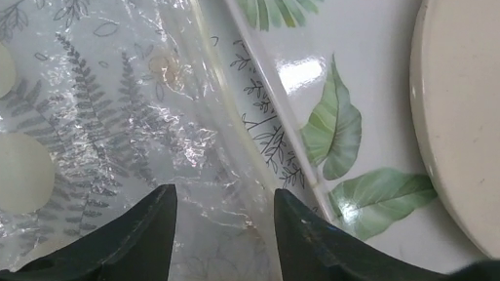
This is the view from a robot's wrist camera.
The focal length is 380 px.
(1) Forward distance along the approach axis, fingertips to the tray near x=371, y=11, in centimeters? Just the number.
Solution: 8.6
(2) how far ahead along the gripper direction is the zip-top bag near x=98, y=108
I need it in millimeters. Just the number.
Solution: 37
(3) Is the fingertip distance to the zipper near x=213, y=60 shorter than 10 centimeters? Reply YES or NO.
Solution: YES
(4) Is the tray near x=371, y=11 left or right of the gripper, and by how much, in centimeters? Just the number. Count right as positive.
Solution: +7.0
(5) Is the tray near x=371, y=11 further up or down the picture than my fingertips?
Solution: up
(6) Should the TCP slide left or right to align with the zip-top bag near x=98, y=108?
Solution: left
